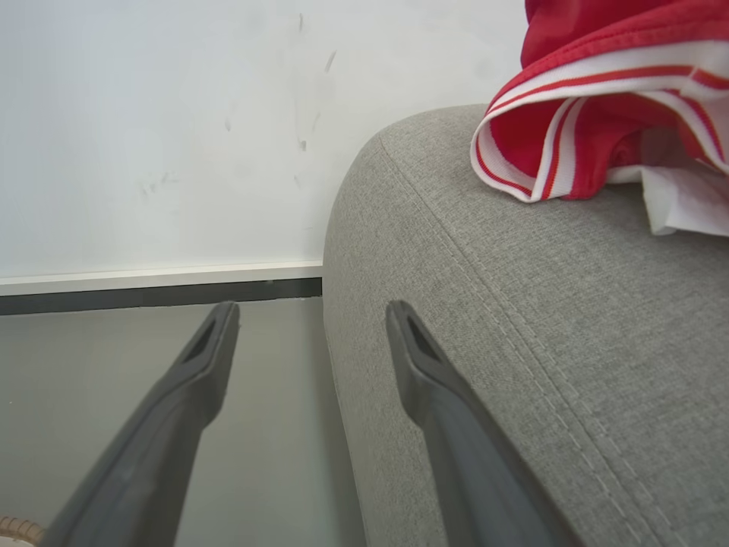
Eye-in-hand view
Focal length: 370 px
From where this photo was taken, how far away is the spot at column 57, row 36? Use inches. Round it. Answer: 13in
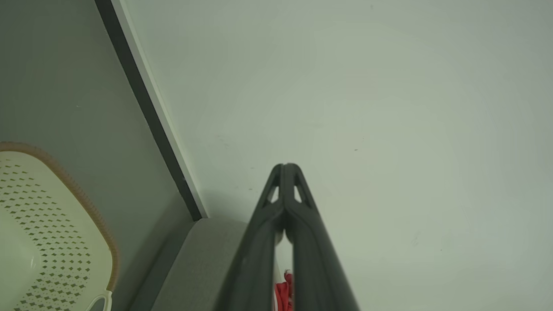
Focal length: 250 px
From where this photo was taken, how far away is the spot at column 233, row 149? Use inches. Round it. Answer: 28in
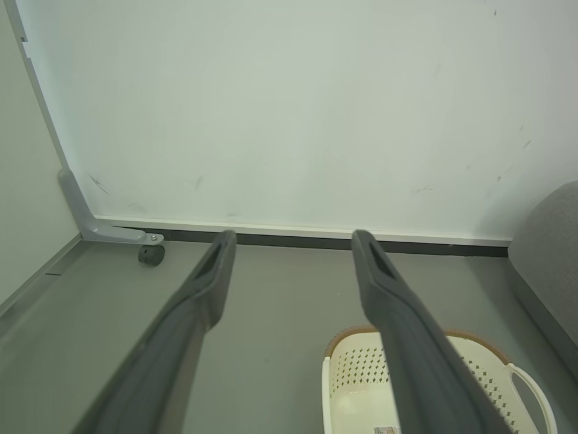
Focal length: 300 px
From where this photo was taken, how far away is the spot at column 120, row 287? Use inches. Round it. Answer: 27in
